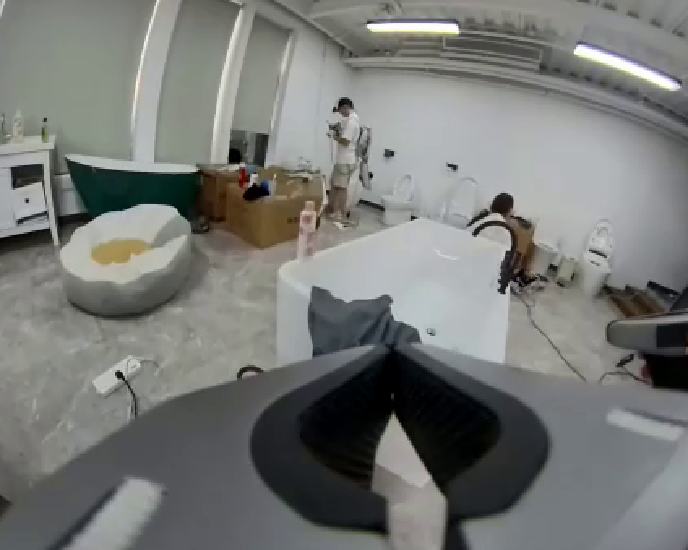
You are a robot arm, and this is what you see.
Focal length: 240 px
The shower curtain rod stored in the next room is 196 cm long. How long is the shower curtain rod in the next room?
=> 196 cm
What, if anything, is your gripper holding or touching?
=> Nothing that can be clearly seen
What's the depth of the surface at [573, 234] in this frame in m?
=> ~2.51 metres.
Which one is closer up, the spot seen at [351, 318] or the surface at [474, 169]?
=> The spot seen at [351, 318].
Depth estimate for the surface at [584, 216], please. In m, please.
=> ~2.34 metres.
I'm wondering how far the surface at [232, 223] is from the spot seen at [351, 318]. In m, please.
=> ~2.04 metres.
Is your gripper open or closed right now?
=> Partly open
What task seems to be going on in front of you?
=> It looks like cleaning or tidying the white bathtub, which has a grey cloth over its edge and a pink bottle on its rim.
